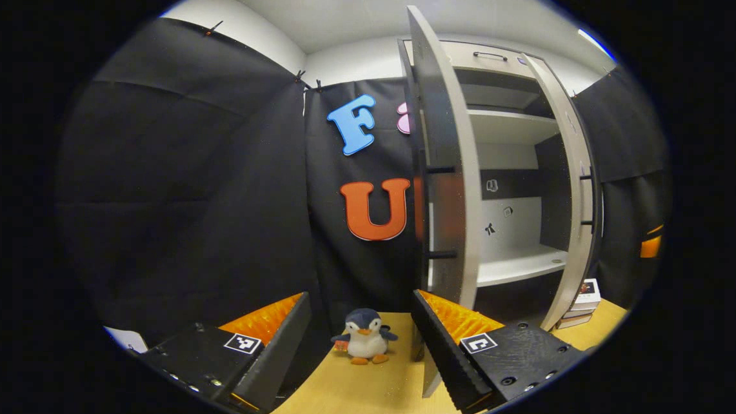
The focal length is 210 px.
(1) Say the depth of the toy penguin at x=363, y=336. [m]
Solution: It's about 0.518 m away.
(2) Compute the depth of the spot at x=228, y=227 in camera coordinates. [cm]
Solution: The spot at x=228, y=227 sits about 55.4 cm away.
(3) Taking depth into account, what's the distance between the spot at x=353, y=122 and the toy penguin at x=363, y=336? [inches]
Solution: It comes to 39.6 in.
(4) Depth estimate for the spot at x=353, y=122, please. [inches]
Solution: I'd estimate 36.3 in.
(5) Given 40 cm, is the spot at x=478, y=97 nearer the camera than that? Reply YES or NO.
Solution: NO.
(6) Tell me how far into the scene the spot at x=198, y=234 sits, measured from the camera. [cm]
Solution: Close to 45.6 cm.
